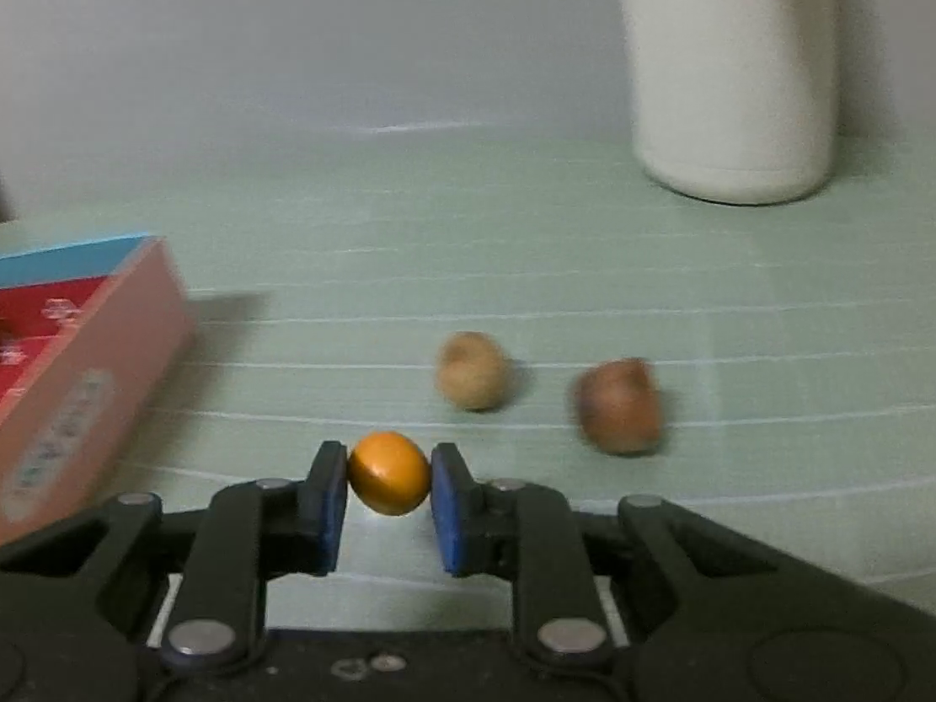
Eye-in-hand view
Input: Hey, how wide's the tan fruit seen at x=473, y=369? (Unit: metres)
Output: about 0.026 metres
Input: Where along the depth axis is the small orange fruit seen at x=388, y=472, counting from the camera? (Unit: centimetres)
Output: about 12.4 centimetres
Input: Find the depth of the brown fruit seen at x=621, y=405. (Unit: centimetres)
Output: about 17.4 centimetres
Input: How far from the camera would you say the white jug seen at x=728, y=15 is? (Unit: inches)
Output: about 9.9 inches
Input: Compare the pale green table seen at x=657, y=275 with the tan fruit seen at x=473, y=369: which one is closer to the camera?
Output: the tan fruit
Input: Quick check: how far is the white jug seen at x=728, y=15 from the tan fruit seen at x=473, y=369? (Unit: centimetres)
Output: about 21.8 centimetres
